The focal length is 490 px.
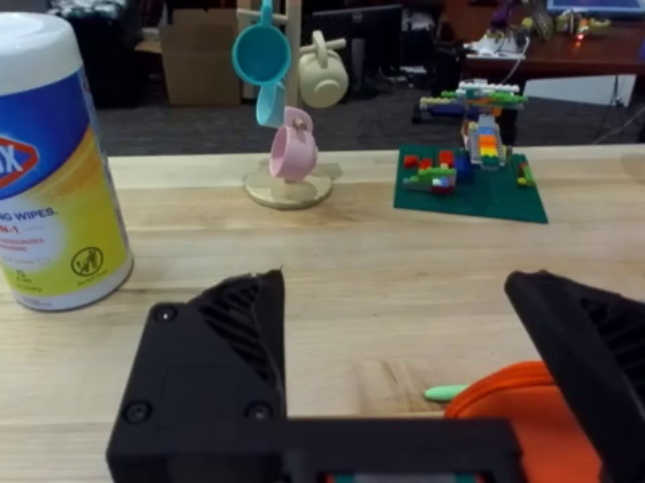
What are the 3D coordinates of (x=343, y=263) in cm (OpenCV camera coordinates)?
(1.9, 2.1, 46.8)

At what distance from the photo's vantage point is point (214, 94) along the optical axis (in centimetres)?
310.3

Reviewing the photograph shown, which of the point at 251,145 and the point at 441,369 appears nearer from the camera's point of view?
the point at 441,369

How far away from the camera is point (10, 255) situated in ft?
1.198

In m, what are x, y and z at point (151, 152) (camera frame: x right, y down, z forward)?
(-0.930, -0.485, 2.600)

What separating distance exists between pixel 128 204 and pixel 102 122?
2692 millimetres

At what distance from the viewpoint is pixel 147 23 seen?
3.296 meters

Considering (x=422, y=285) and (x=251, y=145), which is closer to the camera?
(x=422, y=285)

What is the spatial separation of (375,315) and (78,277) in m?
0.248

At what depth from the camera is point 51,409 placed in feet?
1.070

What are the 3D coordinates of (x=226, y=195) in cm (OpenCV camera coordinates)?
(-11.3, -5.4, 56.5)

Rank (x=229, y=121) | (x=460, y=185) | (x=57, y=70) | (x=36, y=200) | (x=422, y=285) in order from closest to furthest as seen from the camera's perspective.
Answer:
(x=57, y=70) < (x=36, y=200) < (x=422, y=285) < (x=460, y=185) < (x=229, y=121)

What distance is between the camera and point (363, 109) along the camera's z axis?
3112 millimetres

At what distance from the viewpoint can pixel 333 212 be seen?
1.771 feet

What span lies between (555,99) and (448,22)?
1766 mm

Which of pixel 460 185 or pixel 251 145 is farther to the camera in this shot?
pixel 251 145

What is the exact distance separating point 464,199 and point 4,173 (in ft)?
1.468

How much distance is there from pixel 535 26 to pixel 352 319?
54.75 inches

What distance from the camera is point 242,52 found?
47.3 cm

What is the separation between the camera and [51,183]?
34.0cm

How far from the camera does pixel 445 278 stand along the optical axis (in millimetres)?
456

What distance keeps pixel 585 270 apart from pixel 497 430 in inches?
17.02

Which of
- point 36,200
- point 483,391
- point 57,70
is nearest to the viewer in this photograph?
point 483,391
